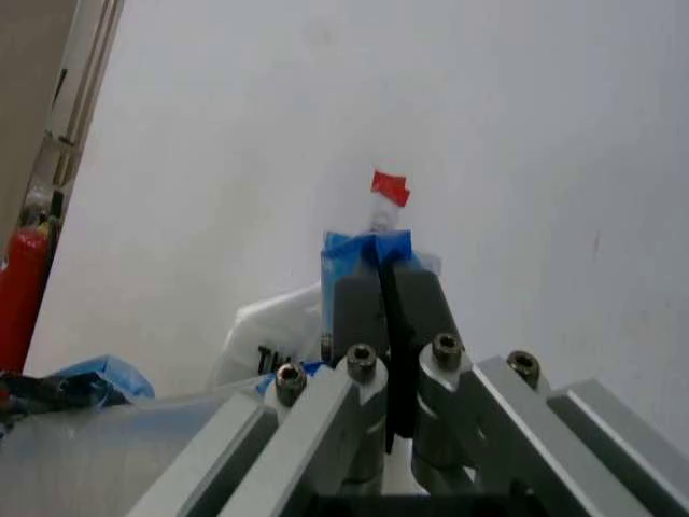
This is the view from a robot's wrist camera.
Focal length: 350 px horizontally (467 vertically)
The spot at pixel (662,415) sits 36.0 cm from the camera.
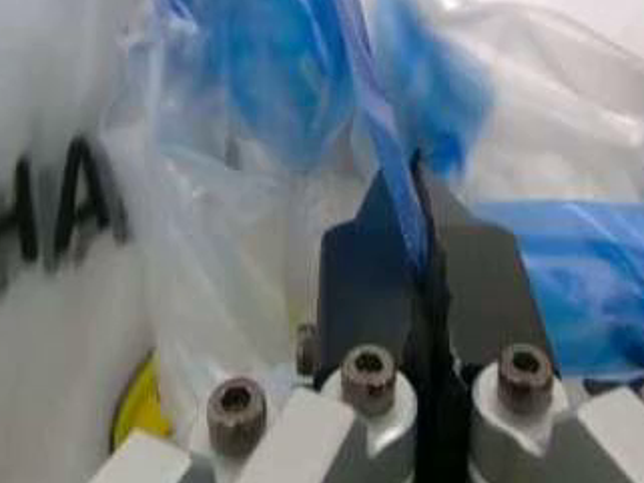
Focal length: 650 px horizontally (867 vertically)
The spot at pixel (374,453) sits 8.7 cm from the camera.
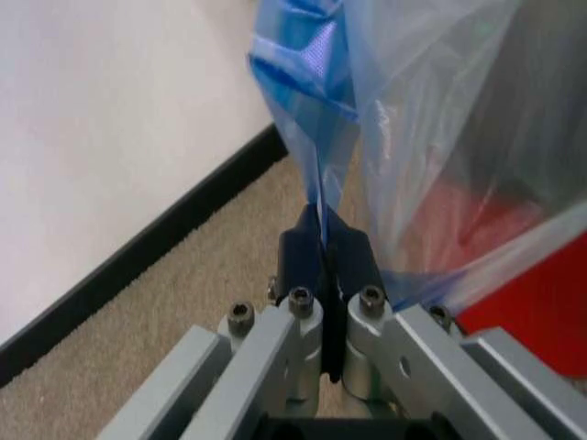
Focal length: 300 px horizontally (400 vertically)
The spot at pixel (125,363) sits 40.5 cm from the camera.
